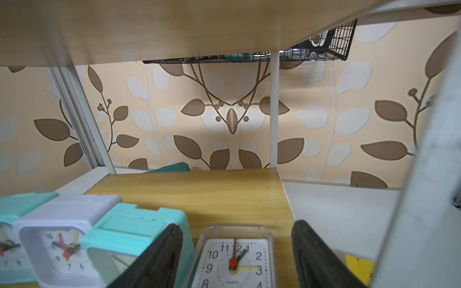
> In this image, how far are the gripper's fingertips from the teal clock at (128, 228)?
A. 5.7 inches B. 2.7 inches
B. 2.7 inches
